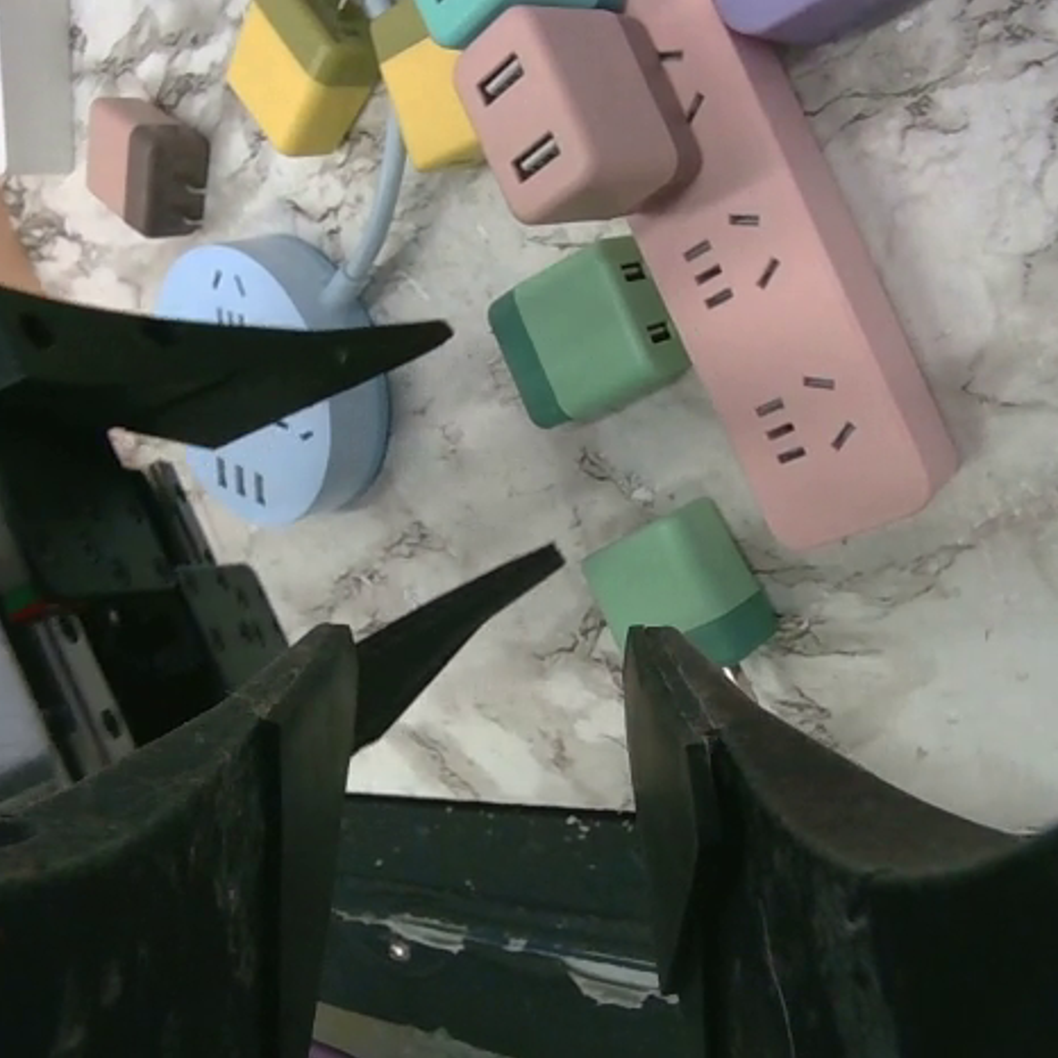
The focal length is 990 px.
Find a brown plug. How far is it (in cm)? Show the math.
Location: (146, 148)
Opposite edges: (144, 234), (150, 105)
Size in the image = √((150 − 144)² + (234 − 105)²) = 129 px
True size ≈ 4.8 cm
Distance from the camera = focal length × true size ÷ size in the image = 990 × 4.8 ÷ 129 = 36.8 cm
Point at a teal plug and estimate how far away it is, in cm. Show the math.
Location: (582, 323)
Opposite edges: (552, 264), (617, 406)
Size in the image = √((617 − 552)² + (406 − 264)²) = 156 px
True size ≈ 4.3 cm
Distance from the camera = focal length × true size ÷ size in the image = 990 × 4.3 ÷ 156 = 27.3 cm
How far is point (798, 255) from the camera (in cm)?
22.4
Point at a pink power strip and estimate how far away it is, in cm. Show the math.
Location: (748, 244)
Opposite edges: (664, 292), (847, 207)
Size in the image = √((847 − 664)² + (292 − 207)²) = 202 px
True size ≈ 4.7 cm
Distance from the camera = focal length × true size ÷ size in the image = 990 × 4.7 ÷ 202 = 23.0 cm
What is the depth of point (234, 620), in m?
0.24
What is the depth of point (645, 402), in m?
0.29
